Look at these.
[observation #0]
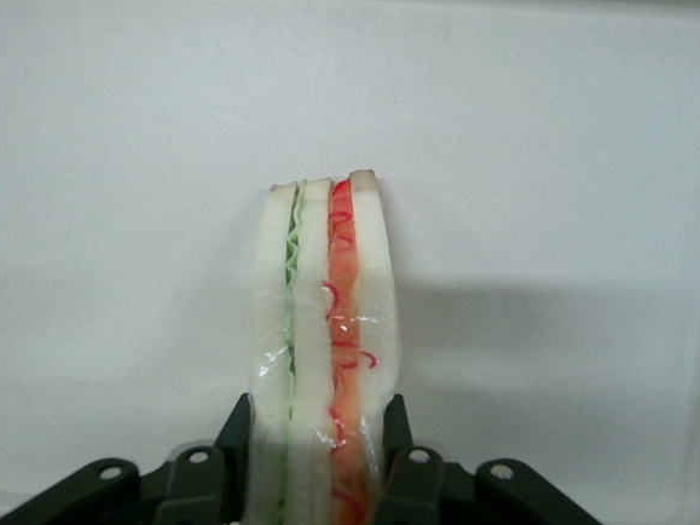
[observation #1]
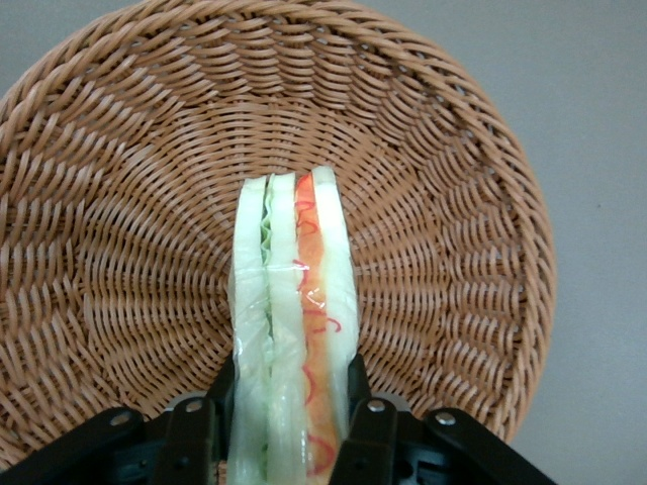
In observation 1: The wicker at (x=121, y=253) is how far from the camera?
8.7 inches
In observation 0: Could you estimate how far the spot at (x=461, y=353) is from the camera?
8.6 inches
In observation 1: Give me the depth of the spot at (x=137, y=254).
8.8 inches
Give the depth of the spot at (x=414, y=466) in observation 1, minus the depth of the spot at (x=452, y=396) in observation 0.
-4.6 inches
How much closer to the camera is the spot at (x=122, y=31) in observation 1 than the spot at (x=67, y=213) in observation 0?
1.7 inches
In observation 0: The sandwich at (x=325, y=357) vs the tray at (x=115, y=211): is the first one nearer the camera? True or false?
True
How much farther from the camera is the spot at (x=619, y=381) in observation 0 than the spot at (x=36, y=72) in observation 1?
1.8 inches
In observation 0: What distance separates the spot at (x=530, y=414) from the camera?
8.7 inches
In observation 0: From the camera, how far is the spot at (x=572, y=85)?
8.0 inches
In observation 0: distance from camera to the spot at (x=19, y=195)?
8.4 inches
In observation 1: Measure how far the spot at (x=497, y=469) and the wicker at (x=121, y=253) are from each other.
8.3 inches
